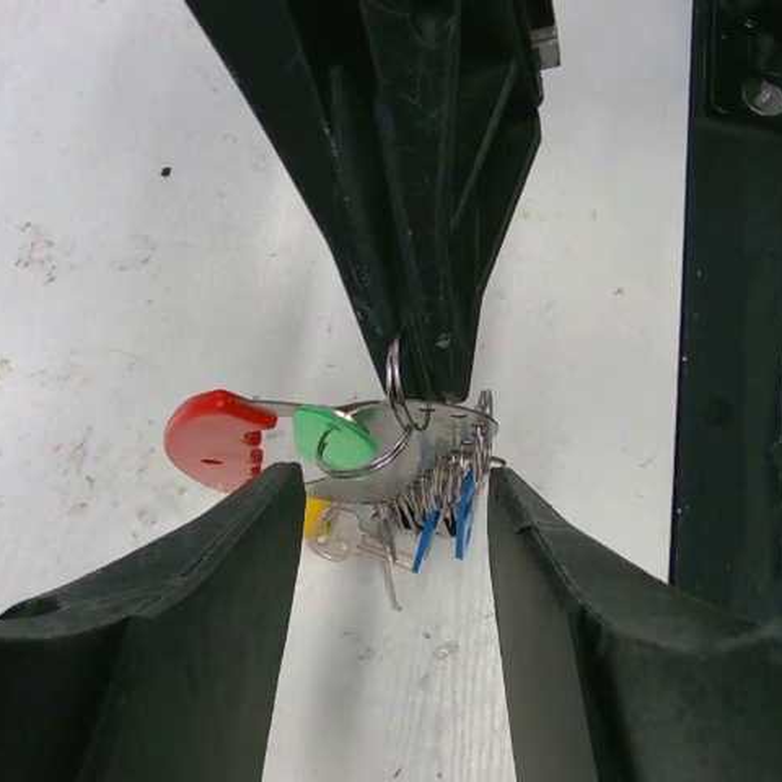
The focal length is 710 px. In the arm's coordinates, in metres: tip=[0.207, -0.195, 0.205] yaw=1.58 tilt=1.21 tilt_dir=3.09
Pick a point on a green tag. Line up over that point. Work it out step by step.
Green tag: at (352, 448)
Where the gripper would land: (349, 566)
Error right in the image ≈ -0.008 m
Error up in the image ≈ 0.011 m
Image right, in the arm's axes = (cos(yaw), sin(yaw)) = (cos(1.58), sin(1.58)) = (-0.009, 1.000)
Image up, in the arm's axes = (-sin(yaw), cos(yaw)) = (-1.000, -0.009)
Move = error right · image right + error up · image up = -0.008 · (-0.009, 1.000) + 0.011 · (-1.000, -0.009) = (-0.011, -0.008) m
Target = tip + move = (0.207, -0.195) + (-0.011, -0.008) = (0.196, -0.203) m
Distance to move = √((-0.011)² + (-0.008)²) = 0.014 m
Lined up to begin with (within 0.02 m)? 0.014 < 0.02, so yes
